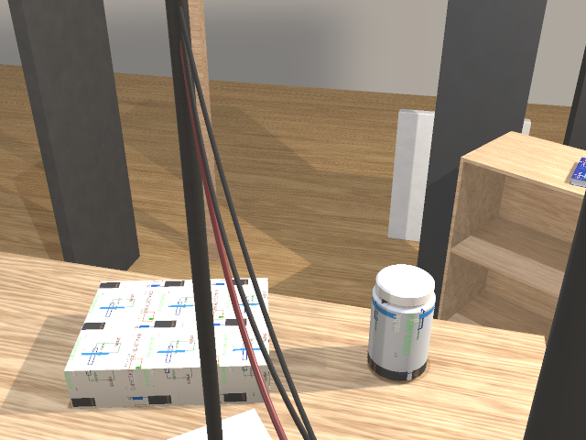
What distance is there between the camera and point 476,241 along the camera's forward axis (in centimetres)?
170.1

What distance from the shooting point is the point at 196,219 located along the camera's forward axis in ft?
1.478

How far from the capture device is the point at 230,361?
64.1 cm

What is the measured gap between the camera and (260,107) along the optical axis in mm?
4519

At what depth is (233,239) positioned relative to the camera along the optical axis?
9.188ft

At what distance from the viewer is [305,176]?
3424mm

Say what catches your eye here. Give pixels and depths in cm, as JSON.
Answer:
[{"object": "jar", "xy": [401, 322], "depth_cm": 64.4}]

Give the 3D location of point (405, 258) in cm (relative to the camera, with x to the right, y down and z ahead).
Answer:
(49.7, 17.2, 265.3)

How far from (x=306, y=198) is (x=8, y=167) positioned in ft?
5.901

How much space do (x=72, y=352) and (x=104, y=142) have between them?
5.721 ft

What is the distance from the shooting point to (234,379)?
645 millimetres

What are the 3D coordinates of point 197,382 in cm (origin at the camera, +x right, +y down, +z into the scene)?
(-10.3, 17.5, 64.4)

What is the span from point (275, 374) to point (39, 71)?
5.839 feet

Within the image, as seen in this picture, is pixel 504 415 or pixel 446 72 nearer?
pixel 504 415

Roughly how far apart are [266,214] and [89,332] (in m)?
2.348

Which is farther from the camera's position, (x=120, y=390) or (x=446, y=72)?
(x=446, y=72)

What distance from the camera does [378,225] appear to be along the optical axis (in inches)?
114.80

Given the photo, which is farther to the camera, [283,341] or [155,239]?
[155,239]
